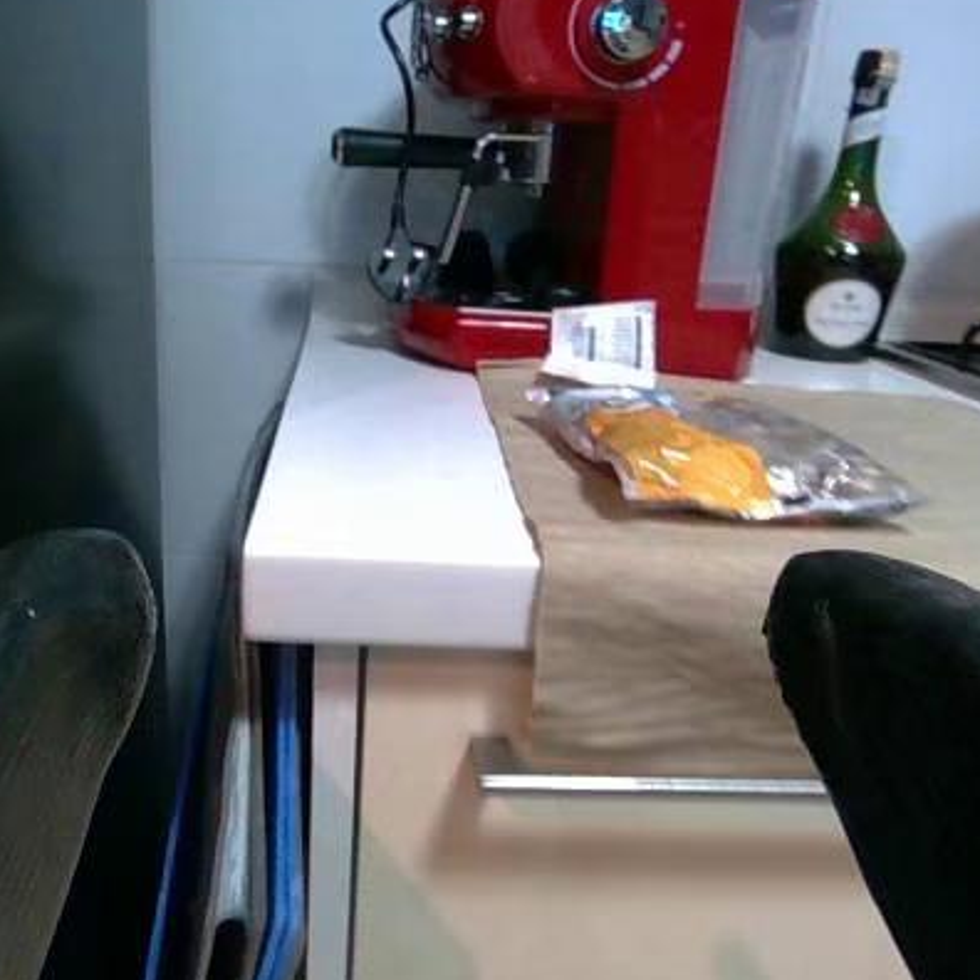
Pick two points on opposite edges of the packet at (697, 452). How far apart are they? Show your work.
Actual size ~ 15.0 cm
Endpoints: (560, 435), (901, 478)
Apparent size = sqrt((901 - 560)**2 + (478 - 435)**2) = 344 px
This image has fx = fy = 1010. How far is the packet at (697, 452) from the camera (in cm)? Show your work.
Depth = focal length * actual size / apparent size = 1010 * 15.0 / 344 = 44.0 cm
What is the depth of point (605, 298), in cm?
67.7
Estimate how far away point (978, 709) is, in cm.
7.0
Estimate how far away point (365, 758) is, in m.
0.402
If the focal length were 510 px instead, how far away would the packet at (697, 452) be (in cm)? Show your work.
Depth = focal length * actual size / apparent size = 510 * 15.0 / 344 = 22.2 cm
